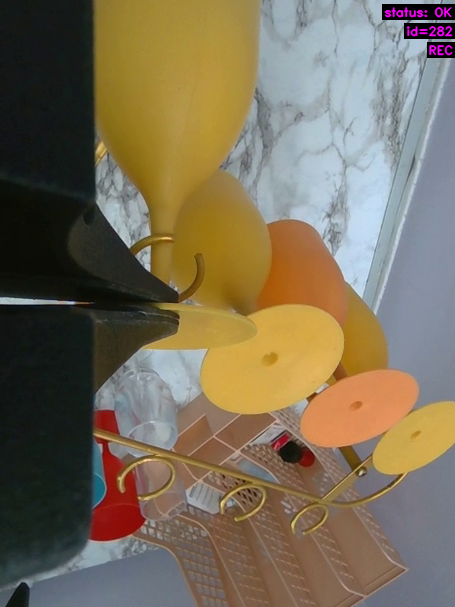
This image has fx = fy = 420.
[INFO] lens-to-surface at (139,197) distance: 49 centimetres.
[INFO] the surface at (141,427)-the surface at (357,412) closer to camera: The surface at (357,412).
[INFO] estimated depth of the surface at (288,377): 23 centimetres.
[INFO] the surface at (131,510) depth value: 53 centimetres.
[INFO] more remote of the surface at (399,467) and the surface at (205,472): The surface at (205,472).
